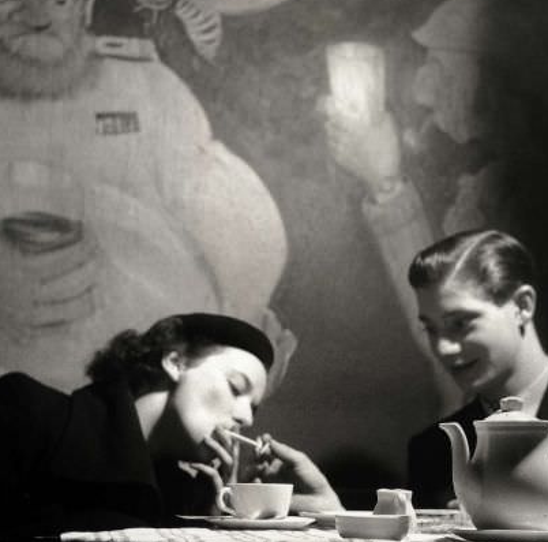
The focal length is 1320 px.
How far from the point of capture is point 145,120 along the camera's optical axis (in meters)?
3.69

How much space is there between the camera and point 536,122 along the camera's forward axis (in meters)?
4.07

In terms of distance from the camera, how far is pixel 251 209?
3.77 m

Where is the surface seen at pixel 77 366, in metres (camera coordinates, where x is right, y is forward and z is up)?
(-0.53, 3.57, -0.26)

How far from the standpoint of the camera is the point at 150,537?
200 cm

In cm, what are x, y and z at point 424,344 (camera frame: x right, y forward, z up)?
(44, 388, -22)

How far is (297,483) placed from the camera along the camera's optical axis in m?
3.67

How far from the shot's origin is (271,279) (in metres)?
3.77

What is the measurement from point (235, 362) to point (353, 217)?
1.82ft

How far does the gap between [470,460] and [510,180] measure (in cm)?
202

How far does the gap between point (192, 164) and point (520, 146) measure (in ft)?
3.42

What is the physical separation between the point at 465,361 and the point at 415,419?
0.76ft

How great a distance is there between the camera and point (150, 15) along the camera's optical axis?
3736 mm

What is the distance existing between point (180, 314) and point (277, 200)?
17.3 inches

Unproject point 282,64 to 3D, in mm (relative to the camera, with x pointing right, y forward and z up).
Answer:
(26, 3835, 598)

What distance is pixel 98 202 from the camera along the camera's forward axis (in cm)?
363

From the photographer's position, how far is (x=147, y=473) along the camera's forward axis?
357 cm

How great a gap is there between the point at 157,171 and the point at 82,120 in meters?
0.25
